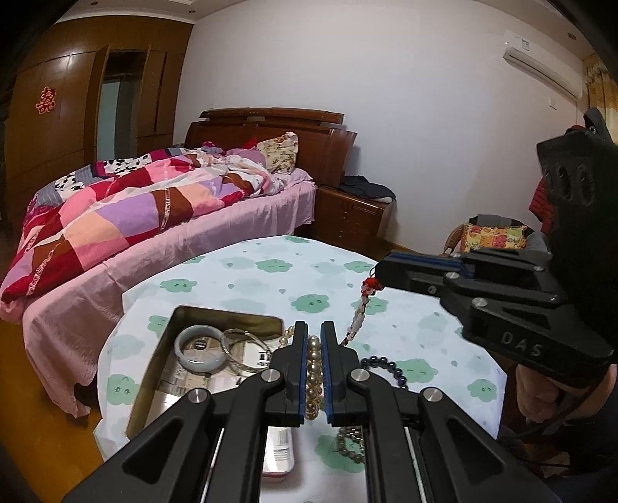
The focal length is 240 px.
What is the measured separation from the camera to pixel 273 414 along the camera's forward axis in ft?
0.213

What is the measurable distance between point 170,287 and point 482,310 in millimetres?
412

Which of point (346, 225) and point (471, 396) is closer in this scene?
point (471, 396)

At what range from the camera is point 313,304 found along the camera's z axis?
0.393 m

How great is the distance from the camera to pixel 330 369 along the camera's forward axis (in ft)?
0.272

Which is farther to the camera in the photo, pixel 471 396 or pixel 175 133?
pixel 175 133

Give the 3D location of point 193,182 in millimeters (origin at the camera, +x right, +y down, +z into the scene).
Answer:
(-600, -427, 1050)

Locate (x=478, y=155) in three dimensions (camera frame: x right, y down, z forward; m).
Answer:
(1.293, -0.861, 1.361)

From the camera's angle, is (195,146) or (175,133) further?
(175,133)

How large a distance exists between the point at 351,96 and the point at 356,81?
0.152m

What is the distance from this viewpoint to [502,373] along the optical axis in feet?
0.919

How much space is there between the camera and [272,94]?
187.0 centimetres

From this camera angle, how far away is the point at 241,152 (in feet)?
5.107

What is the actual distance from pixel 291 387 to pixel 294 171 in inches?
71.76

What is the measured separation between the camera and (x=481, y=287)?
90 mm

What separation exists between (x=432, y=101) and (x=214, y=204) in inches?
68.81

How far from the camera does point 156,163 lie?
1021 mm

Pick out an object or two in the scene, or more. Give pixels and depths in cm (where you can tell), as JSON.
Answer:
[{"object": "cushion", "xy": [494, 236], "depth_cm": 98.7}, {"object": "silver bangle", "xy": [243, 350]}, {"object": "cloud-print cloth", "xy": [270, 279], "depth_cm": 42.9}, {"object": "cord", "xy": [360, 313]}, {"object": "jade bangle", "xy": [200, 348]}, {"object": "open metal tin", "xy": [155, 371], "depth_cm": 20.1}]
